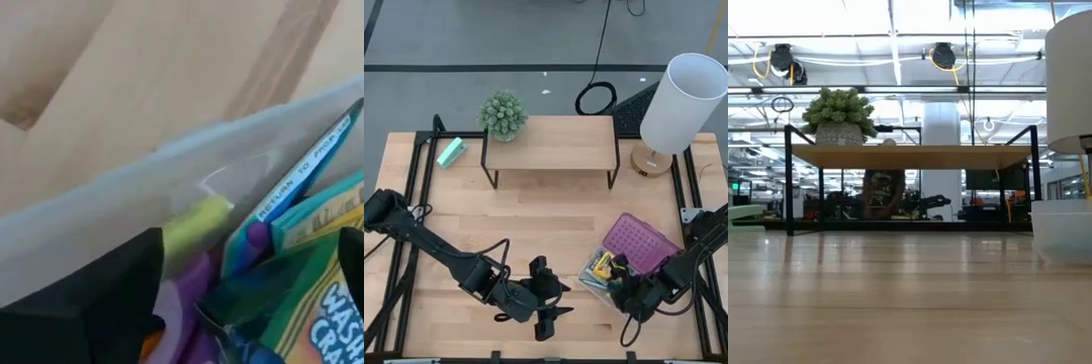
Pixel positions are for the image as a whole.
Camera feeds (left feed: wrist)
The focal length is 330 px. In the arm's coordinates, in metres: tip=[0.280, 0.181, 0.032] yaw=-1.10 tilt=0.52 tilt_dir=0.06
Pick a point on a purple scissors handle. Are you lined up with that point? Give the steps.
Purple scissors handle: at (187, 288)
Where the gripper would land: (233, 235)
Gap right in the picture ≈ -0.018 m
Gap up in the picture ≈ -0.019 m
Picture right, in the arm's axes = (cos(yaw), sin(yaw)) = (cos(-1.10), sin(-1.10)) = (0.454, -0.891)
Picture up, in the arm's axes = (-sin(yaw), cos(yaw)) = (0.891, 0.454)
Move = gap right × picture right + gap up × picture up = -0.018 × (0.454, -0.891) + (-0.019) × (0.891, 0.454) = (-0.025, 0.007) m
Target = tip + move = (0.280, 0.181) + (-0.025, 0.007) = (0.255, 0.188) m
Distance to move = √((-0.025)² + 0.007²) = 0.026 m
Lined up (within 0.02 m)? 0.026 ≥ 0.02, so no
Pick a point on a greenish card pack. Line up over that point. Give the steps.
Greenish card pack: at (338, 206)
Where the gripper would land: (233, 235)
Gap right in the picture ≈ 0.043 m
Gap up in the picture ≈ 0.013 m
Picture right, in the arm's axes = (cos(yaw), sin(yaw)) = (cos(-1.10), sin(-1.10)) = (0.454, -0.891)
Picture up, in the arm's axes = (-sin(yaw), cos(yaw)) = (0.891, 0.454)
Move = gap right × picture right + gap up × picture up = 0.043 × (0.454, -0.891) + 0.013 × (0.891, 0.454) = (0.031, -0.032) m
Target = tip + move = (0.280, 0.181) + (0.031, -0.032) = (0.311, 0.149) m
Distance to move = √(0.031² + (-0.032)²) = 0.045 m
Lined up before moving (within 0.02 m)? 0.045 ≥ 0.02, so no
